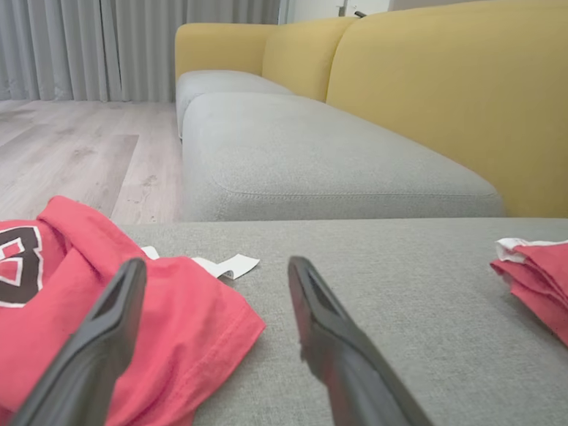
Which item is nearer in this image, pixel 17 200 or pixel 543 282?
pixel 543 282

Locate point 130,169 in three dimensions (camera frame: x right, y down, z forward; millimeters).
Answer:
(-699, -205, 1567)

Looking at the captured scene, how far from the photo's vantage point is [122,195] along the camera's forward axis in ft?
4.26

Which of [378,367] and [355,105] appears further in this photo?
[355,105]

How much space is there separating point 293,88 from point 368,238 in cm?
172.2

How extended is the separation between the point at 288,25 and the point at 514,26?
1.67m

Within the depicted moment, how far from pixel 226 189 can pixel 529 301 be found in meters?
0.44

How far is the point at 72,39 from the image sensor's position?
292.4cm

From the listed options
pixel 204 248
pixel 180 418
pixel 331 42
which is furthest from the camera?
pixel 331 42

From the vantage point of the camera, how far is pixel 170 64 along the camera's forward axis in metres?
3.26

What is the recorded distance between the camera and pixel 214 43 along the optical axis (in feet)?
8.66

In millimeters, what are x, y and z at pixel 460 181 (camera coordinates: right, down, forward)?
(317, -56, 723)

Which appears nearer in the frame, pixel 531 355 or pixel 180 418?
pixel 180 418

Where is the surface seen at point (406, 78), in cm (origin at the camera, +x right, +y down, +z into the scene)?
(33.8, -37.6, 111.1)

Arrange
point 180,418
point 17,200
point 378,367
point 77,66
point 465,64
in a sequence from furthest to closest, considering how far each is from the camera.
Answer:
1. point 77,66
2. point 17,200
3. point 465,64
4. point 180,418
5. point 378,367

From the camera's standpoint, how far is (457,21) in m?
0.97

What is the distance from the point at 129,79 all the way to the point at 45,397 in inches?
144.34

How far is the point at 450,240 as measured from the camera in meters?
0.39

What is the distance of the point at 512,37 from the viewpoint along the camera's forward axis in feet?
2.66

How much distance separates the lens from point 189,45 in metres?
2.67

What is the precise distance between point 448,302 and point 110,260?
236 mm

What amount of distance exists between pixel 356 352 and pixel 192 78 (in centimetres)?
220.8

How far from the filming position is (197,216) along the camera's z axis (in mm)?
622
